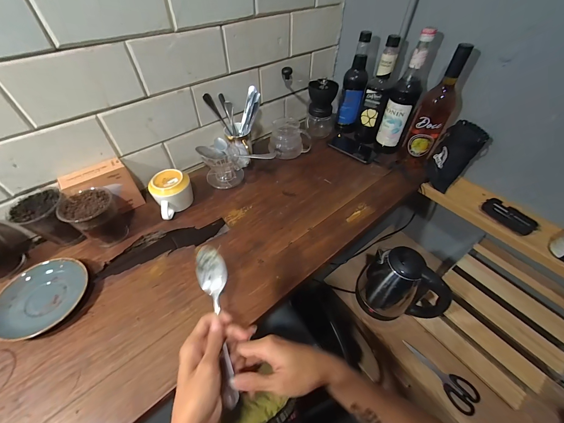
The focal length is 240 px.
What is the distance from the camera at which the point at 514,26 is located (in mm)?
503

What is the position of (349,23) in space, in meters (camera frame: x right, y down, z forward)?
(0.197, -0.547, 0.707)

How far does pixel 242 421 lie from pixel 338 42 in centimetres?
103.6

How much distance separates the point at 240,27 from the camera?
1.799 ft

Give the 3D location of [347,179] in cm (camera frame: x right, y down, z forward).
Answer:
(17.7, -8.6, 65.1)

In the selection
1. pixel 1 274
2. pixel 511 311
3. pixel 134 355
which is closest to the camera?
pixel 134 355

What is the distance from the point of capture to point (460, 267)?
2.198 feet

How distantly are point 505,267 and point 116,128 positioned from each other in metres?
0.981

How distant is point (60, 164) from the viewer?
0.476 meters

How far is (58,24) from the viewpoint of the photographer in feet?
1.222

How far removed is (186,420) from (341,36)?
932mm

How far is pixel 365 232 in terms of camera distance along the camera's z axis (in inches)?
36.69

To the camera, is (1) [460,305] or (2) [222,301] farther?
(1) [460,305]

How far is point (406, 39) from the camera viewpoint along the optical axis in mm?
606

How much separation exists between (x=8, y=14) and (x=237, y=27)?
0.377 metres

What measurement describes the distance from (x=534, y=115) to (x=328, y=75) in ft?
1.823

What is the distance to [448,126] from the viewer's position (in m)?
0.608

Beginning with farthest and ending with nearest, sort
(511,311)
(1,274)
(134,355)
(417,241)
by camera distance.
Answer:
(417,241)
(511,311)
(1,274)
(134,355)

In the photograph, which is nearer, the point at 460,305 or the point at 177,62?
the point at 177,62

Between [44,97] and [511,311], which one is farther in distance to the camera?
[511,311]

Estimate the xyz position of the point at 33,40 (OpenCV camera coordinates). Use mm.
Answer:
(-374, -258, 366)

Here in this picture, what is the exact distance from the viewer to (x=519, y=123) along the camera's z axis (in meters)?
0.488

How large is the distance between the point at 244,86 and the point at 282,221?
0.370 meters
